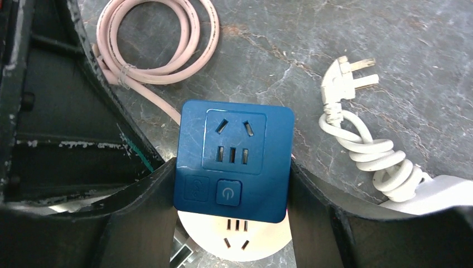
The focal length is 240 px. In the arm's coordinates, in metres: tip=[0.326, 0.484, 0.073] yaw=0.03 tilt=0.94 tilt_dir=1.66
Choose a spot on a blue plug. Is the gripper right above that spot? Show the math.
Blue plug: pixel (235, 135)
Spot straight below the gripper: (232, 161)
Gap right in the image ~ 0.003 m
Gap up in the image ~ 0.015 m
Image right, in the arm's axes = (cos(yaw), sin(yaw)) = (cos(0.03), sin(0.03)) = (1.000, 0.030)
Image up, in the arm's axes = (-sin(yaw), cos(yaw)) = (-0.030, 1.000)
Move = gap right * image right + gap up * image up = 0.003 * (1.000, 0.030) + 0.015 * (-0.030, 1.000) = (0.003, 0.015) m
Target = tip + move = (0.326, 0.484) + (0.003, 0.015) = (0.329, 0.499) m
Length of the move = sqrt(0.003**2 + 0.015**2) = 0.015 m
Lined up (within 0.02 m)? 0.015 < 0.02, so yes
